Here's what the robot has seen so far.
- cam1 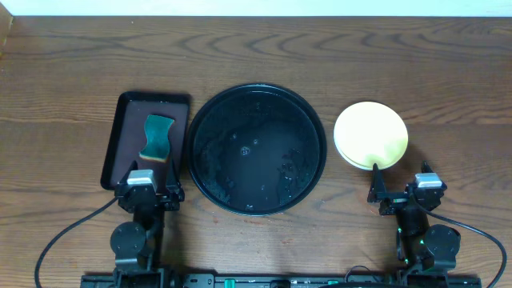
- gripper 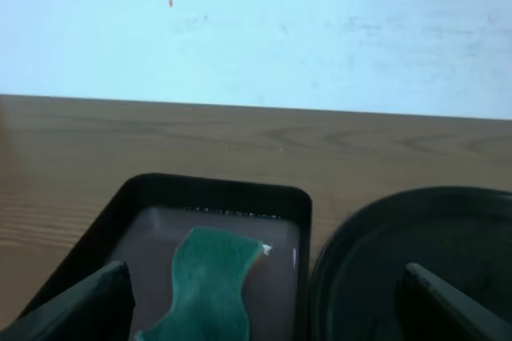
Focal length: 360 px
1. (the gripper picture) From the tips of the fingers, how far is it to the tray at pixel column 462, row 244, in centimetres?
Estimated at 32.0 cm.
